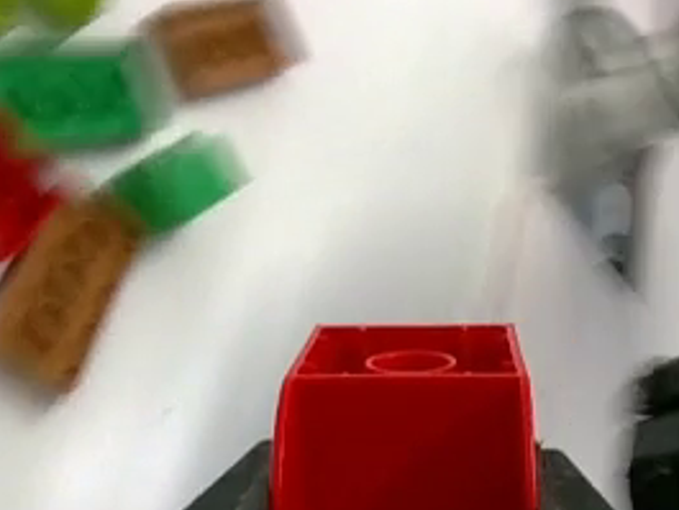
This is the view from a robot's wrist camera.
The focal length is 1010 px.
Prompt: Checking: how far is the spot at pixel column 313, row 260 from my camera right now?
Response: 42.4 cm.

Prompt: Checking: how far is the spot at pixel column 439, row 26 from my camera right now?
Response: 54.9 cm.

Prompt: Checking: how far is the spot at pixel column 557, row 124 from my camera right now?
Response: 61.0 cm.

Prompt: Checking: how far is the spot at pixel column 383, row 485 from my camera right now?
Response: 12.3 cm.

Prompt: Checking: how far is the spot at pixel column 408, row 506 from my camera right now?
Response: 12.1 cm.

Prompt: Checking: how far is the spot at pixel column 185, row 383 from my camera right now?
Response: 35.7 cm.

